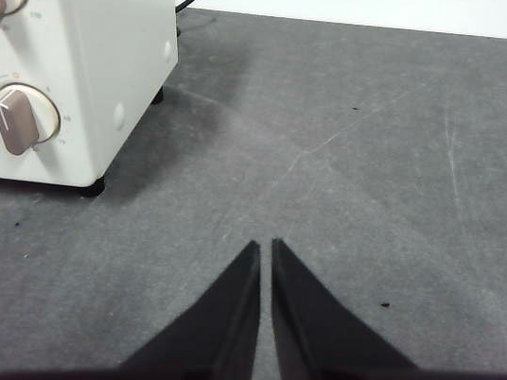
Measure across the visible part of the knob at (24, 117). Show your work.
Actual size ≈ 3.4 cm
Endpoints: (7, 86), (38, 142)
Size in pixels = √((38 - 7)² + (142 - 86)²) = 64 px
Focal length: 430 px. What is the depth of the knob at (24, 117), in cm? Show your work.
Distance from the camera = focal length × actual size / size in pixels = 430 × 3.4 / 64 = 22.8 cm
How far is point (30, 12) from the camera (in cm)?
20.6
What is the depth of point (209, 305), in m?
0.09
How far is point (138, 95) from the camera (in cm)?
32.3
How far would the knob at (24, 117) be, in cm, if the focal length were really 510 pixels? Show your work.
Distance from the camera = focal length × actual size / size in pixels = 510 × 3.4 / 64 = 27.1 cm
